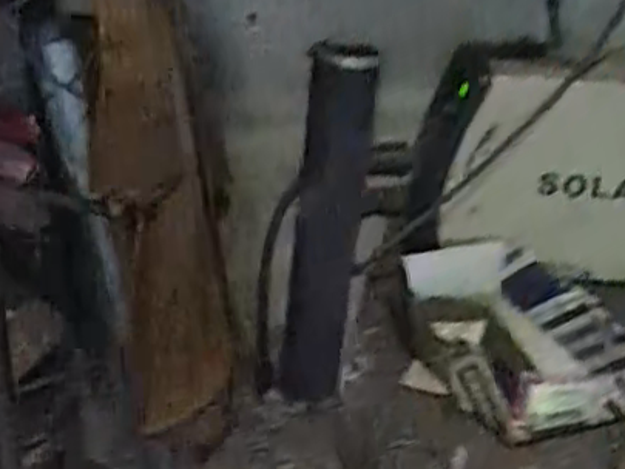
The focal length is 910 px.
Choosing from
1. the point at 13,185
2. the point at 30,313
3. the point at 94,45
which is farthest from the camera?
the point at 30,313

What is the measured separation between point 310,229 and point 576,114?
0.28 metres

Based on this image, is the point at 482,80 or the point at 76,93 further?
the point at 76,93

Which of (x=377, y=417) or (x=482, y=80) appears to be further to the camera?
(x=482, y=80)

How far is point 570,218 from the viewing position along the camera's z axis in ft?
3.05

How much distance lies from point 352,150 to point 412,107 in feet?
1.51

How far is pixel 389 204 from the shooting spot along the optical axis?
1.03 metres

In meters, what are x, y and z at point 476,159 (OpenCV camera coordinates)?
(0.161, -0.074, 0.892)

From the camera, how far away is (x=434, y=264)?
0.92 metres

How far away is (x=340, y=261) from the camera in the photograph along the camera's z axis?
98.2cm

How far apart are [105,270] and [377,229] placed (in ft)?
1.58

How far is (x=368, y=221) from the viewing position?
1.03 meters

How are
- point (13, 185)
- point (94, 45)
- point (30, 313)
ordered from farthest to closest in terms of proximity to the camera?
point (30, 313)
point (13, 185)
point (94, 45)

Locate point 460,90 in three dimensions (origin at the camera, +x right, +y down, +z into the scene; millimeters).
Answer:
(149, -145, 911)

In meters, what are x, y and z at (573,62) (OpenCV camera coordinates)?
(0.267, -0.176, 0.924)

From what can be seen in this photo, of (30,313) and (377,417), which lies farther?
(30,313)

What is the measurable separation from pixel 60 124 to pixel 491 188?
564 mm

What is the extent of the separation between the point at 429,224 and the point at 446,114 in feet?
0.40

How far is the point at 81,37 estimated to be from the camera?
1.02 meters

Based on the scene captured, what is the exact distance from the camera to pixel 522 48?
90.4 centimetres

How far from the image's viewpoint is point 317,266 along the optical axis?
0.97m

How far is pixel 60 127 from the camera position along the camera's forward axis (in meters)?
1.17

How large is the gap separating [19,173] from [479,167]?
2.114 feet
